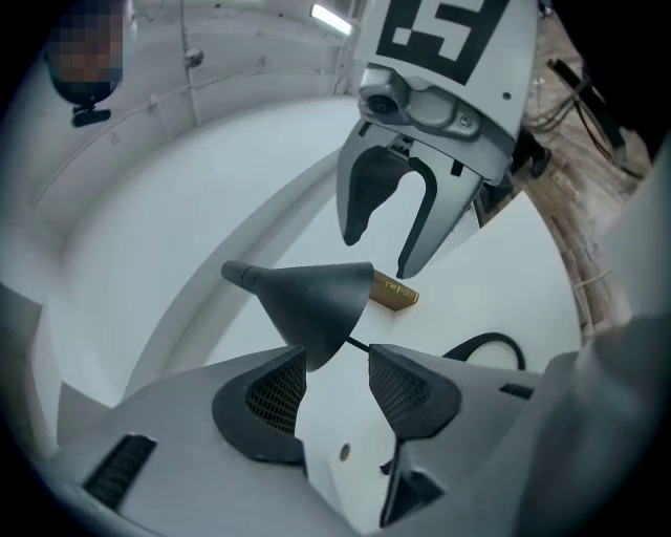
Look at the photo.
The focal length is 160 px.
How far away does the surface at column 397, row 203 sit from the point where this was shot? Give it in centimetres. 100.4 cm
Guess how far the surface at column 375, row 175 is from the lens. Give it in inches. 5.0 in
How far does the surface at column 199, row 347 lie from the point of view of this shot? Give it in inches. 17.8 in
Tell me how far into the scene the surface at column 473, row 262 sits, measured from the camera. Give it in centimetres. 34.8 cm
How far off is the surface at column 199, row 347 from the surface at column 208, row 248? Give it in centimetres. 38.0 cm
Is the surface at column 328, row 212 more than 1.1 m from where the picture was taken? no
